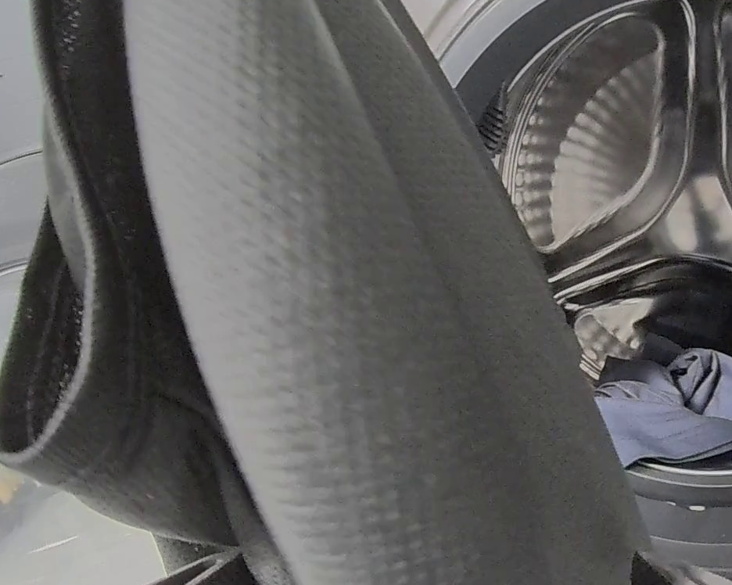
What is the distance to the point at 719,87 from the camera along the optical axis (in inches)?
10.91

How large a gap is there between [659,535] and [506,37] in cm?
28.5

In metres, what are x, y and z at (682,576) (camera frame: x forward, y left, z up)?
(0.056, -0.066, -0.059)

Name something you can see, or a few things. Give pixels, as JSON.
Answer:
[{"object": "garment", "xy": [355, 301]}]

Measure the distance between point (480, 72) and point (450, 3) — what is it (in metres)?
0.041

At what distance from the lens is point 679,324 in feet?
1.320

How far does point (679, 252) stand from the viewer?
14.07 inches

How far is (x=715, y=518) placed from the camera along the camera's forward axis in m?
0.160

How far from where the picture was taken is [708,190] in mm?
310

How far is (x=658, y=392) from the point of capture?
0.302 m

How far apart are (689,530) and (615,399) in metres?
0.128

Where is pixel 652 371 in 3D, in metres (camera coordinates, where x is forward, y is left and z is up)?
(0.336, -0.283, -0.073)

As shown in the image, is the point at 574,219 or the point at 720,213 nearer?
the point at 720,213

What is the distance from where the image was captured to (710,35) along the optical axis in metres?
0.270

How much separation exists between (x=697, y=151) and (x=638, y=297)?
18.7cm

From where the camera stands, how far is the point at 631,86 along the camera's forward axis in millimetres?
344

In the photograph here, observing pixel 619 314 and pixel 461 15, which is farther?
pixel 619 314

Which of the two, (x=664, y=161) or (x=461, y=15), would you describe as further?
(x=664, y=161)
